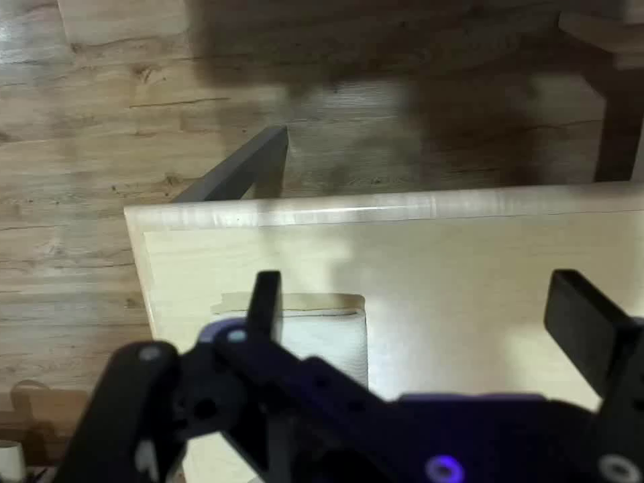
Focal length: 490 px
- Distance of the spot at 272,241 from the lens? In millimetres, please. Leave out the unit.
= 562
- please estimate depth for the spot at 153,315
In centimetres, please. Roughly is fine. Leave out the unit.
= 60
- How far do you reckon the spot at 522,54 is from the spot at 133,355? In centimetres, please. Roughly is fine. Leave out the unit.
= 127
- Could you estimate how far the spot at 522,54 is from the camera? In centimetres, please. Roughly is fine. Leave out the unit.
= 117
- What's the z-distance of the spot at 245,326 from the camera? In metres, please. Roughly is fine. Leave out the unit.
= 0.12
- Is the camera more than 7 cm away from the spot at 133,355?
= Yes.
